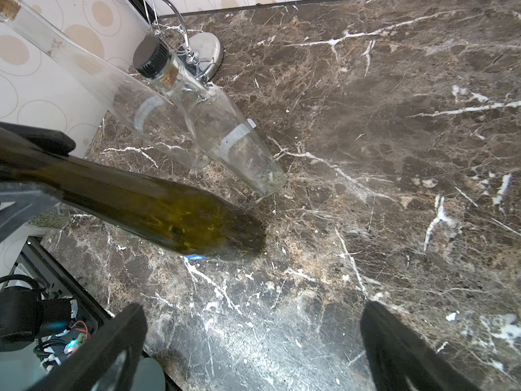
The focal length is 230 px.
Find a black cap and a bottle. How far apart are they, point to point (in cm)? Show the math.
Black cap: at (151, 54), depth ~ 16.8 cm
Bottle: at (227, 139), depth ~ 24.4 cm
Difference in the image plane ~ 6.4 cm
Depth difference = 24.4 - 16.8 = 7.6 cm
Straight-line distance = sqrt(difference in the image plane**2 + depth difference**2) = sqrt(6.4**2 + 7.6**2) = 9.9 cm
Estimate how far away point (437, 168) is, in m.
0.308
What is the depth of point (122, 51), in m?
0.748
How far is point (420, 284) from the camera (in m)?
0.279
